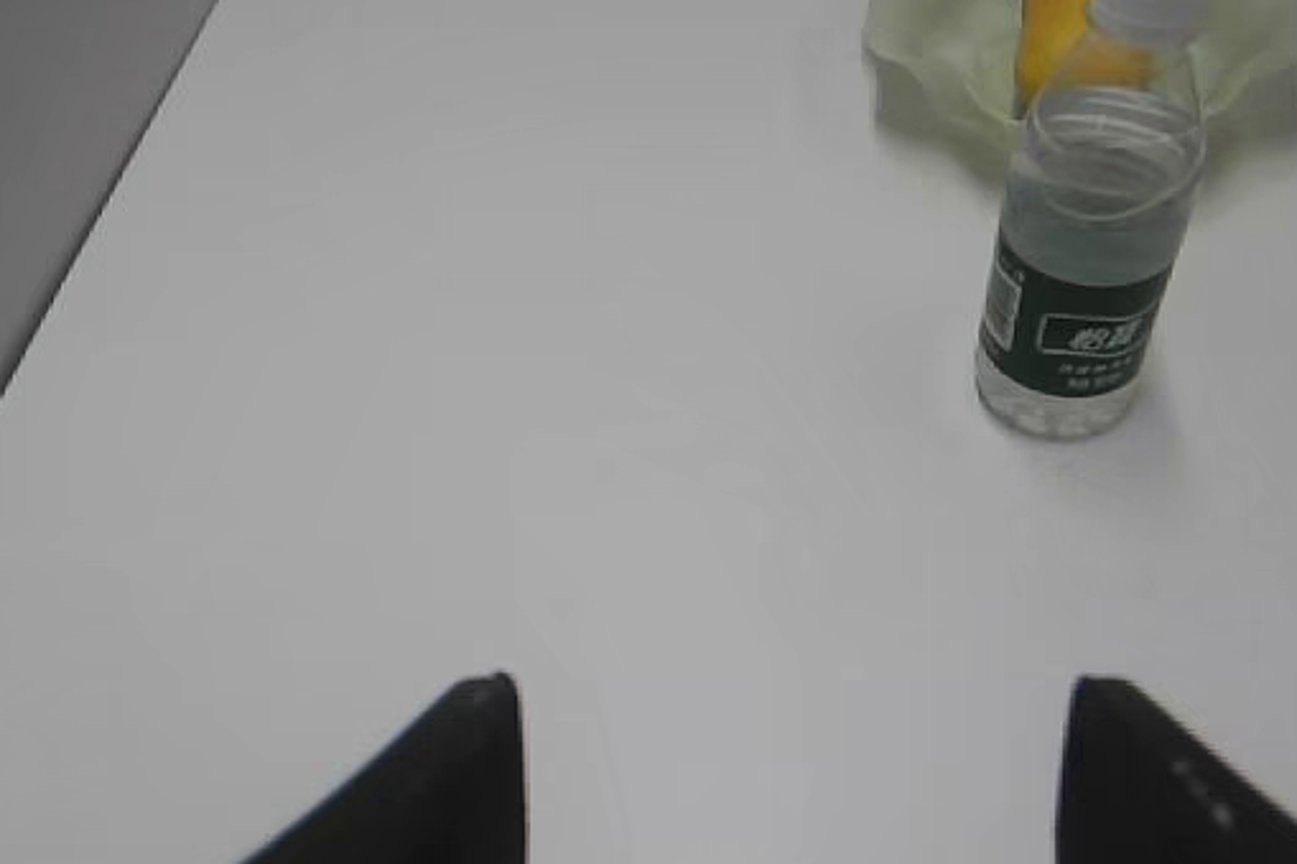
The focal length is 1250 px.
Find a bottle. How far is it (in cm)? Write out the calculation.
Position in the image: (1112, 138)
Edge pixels: (1013, 158), (1189, 209)
Span in the image = √((1189 - 1013)² + (209 - 158)²) = 183 px
Real span ≈ 5.4 cm
Distance from the camera = focal length · real span / span in the image = 1250 · 5.4 / 183 = 36.9 cm
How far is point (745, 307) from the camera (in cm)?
49.8
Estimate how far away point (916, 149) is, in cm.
56.4
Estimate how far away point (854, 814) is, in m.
0.357
